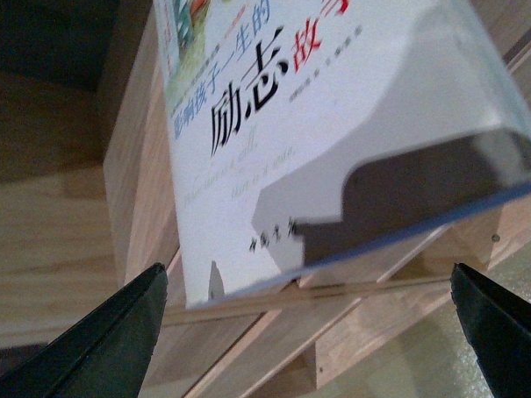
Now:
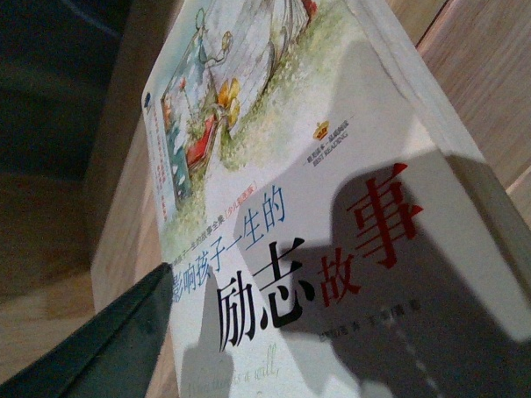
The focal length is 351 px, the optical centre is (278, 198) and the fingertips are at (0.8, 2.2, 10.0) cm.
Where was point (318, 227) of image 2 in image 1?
[294, 10]
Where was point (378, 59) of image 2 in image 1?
out of view
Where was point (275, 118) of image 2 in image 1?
out of view
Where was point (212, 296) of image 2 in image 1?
[207, 116]
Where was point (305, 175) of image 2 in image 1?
out of view
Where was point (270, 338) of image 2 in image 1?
[252, 122]
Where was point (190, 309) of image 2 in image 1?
[188, 137]
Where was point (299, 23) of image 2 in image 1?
out of view
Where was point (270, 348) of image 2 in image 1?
[252, 130]
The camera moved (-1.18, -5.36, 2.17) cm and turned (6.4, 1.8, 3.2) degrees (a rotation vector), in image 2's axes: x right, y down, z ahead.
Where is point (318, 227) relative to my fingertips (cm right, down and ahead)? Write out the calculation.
In image 1: (294, 10)
Lens distortion: small
Without the rotation = (294, 10) rotated by (-6.4, -1.8, -3.2) degrees = (274, 58)
Disparity in y = 58 - 227 = -169 px
Pixels from centre = 58 - 198 = -140 px
Depth = (focal length × move down - pixels from centre × move ahead) / disparity = (351 × (-5.36) - (-140) × 2.17) / (-169) = (-1881.36 - (-303.8)) / (-169) = -1577.56 / (-169) = 9.3 cm
Right of the camera = (x - centre x) × depth / focal length = (318 - 278) × 9.3 / 351 = 1.1 cm
Down from the camera = (y - centre y) × depth / focal length = (227 - 198) × 9.3 / 351 = 0.8 cm
From the fingertips = (right, down, depth) - fingertips = (1.1, 0.8, 9.3) - (0.8, 2.2, 10.0) = (0.3, -1.4, -0.7) cm
Between the fingers? maybe
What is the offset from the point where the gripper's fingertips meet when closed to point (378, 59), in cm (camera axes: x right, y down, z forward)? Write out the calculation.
In image 1: out of view, so can't triangulate
Depth ≈ 8.3 cm
Right of the camera = (x - centre x) × depth / focal length = (378 - 278) × 8.3 / 351 = 2.4 cm
Down from the camera = (y - centre y) × depth / focal length = (59 - 198) × 8.3 / 351 = -3.3 cm
From the fingertips = (right, down, depth) - fingertips = (2.4, -3.3, 8.3) - (0.8, 2.2, 10.0) = (1.6, -5.5, -1.7) cm
Between the fingers? no
